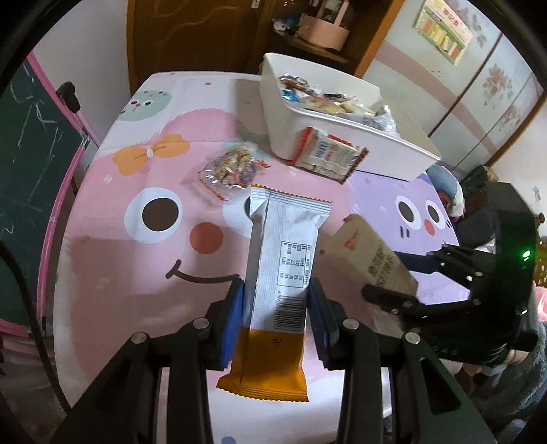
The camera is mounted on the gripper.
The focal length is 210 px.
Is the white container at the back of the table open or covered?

Open at the top

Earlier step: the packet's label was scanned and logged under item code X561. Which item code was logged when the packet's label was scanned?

The logged item code was X561.

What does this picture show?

Black gripper jaws hold a silver and orange packet over a colorful cartoon-patterned table, with other packages and a white container of items further back.

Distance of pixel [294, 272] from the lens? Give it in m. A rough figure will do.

0.11m

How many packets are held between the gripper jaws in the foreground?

The foreground jaws are holding one packet.

